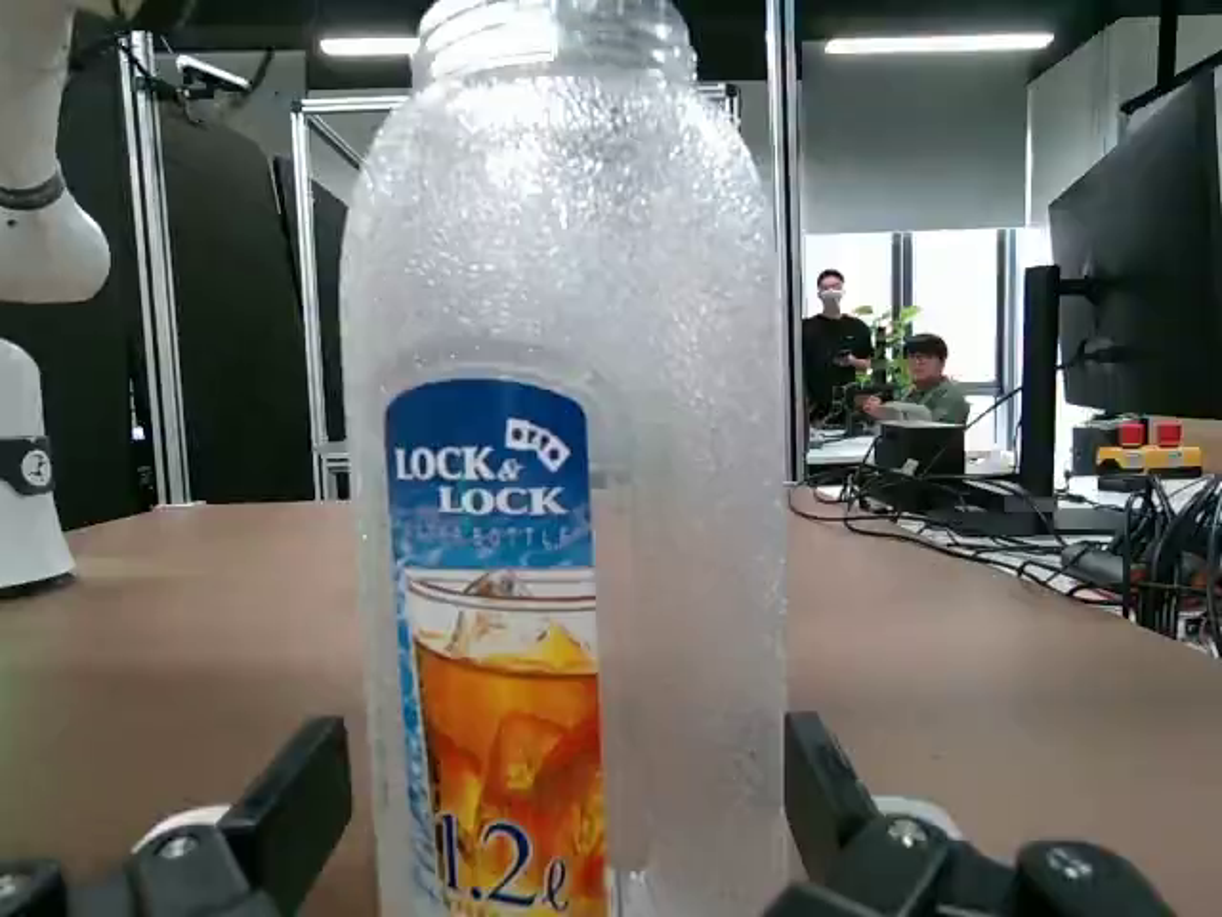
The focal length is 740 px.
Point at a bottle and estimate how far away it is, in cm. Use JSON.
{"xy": [571, 381], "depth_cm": 11.6}
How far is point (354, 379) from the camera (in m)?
0.132
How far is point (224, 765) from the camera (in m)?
0.348
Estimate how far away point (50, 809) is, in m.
0.313
